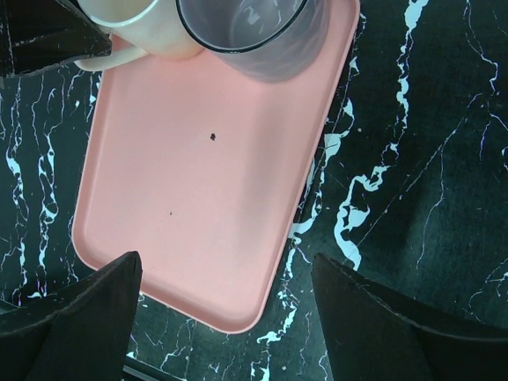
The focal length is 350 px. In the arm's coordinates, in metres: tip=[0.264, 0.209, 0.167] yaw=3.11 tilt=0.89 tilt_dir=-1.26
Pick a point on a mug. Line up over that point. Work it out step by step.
Mug: pixel (270, 40)
Where the gripper would land: (298, 228)
Gap right in the picture ≈ 0.002 m
Gap up in the picture ≈ 0.119 m
Picture right, in the arm's axes = (cos(yaw), sin(yaw)) = (cos(3.11), sin(3.11)) = (-1.000, 0.032)
Picture up, in the arm's axes = (-sin(yaw), cos(yaw)) = (-0.032, -1.000)
Move = gap right × picture right + gap up × picture up = 0.002 × (-1.000, 0.032) + 0.119 × (-0.032, -1.000) = (-0.006, -0.119) m
New position = tip + move = (0.264, 0.209) + (-0.006, -0.119) = (0.258, 0.090) m
Distance to move = √((-0.006)² + (-0.119)²) = 0.119 m
Lined up before the move (within 0.02 m)? 0.119 ≥ 0.02, so no
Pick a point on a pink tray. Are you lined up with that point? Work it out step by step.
Pink tray: pixel (203, 206)
Where the gripper would land: (298, 228)
Gap right in the picture ≈ -0.088 m
Gap up in the picture ≈ 0.019 m
Picture right, in the arm's axes = (cos(yaw), sin(yaw)) = (cos(3.11), sin(3.11)) = (-1.000, 0.032)
Picture up, in the arm's axes = (-sin(yaw), cos(yaw)) = (-0.032, -1.000)
Move = gap right × picture right + gap up × picture up = -0.088 × (-1.000, 0.032) + 0.019 × (-0.032, -1.000) = (0.087, -0.022) m
New position = tip + move = (0.264, 0.209) + (0.087, -0.022) = (0.351, 0.187) m
Distance to move = √(0.087² + (-0.022)²) = 0.090 m
Lined up (within 0.02 m)? 0.090 ≥ 0.02, so no
